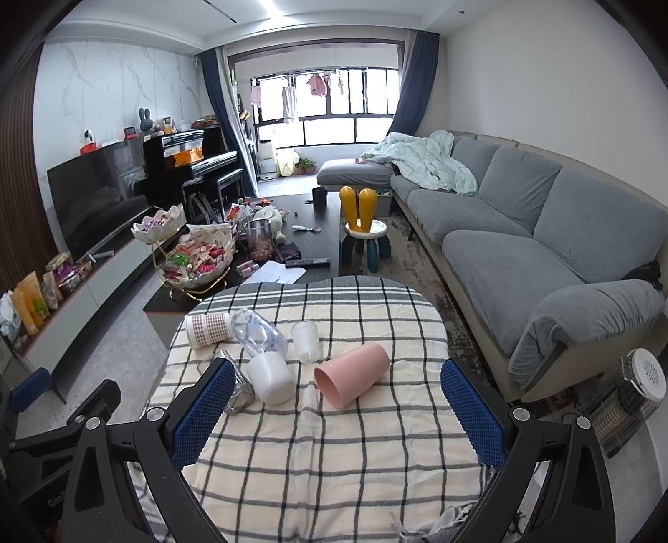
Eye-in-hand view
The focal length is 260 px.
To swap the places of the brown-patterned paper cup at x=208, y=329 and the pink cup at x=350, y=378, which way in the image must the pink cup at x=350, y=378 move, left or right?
left

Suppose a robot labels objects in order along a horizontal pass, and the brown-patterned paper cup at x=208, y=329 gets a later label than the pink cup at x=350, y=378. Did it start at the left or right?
right

